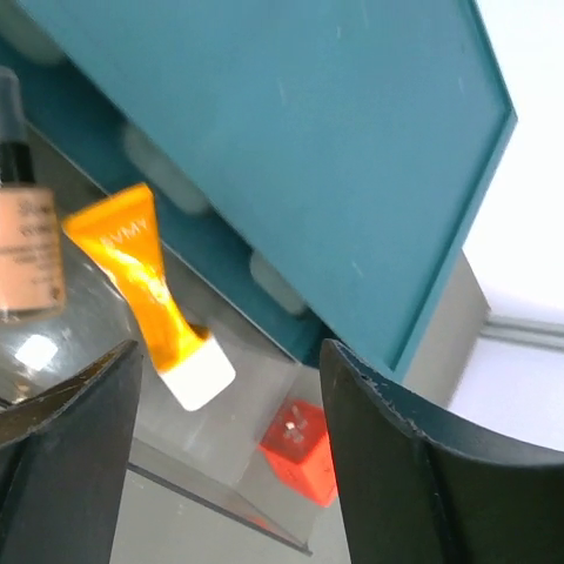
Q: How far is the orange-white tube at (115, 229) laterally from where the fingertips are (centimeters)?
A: Left: 5.7 cm.
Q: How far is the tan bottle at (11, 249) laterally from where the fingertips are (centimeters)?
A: Left: 8.8 cm.
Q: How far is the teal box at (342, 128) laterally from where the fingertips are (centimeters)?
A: Right: 5.5 cm.
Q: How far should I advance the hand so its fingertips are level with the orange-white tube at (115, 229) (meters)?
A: 0.083 m.
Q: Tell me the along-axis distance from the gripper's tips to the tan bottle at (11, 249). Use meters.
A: 0.048 m.
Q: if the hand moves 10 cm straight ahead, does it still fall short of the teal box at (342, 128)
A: Yes.
